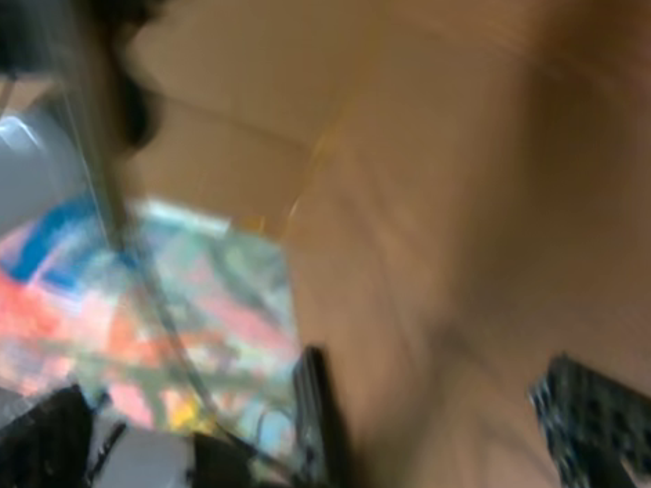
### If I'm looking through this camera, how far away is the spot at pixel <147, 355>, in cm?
101.5 cm or so.

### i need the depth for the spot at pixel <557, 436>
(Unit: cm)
It's about 9.0 cm away.

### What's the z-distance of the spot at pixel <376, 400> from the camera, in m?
Approximately 0.435 m.

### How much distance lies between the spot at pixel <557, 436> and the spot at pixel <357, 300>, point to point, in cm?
Close to 43.3 cm.

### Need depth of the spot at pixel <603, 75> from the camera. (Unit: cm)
About 29.9 cm from the camera.

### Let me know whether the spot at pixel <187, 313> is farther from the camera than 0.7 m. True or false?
True.

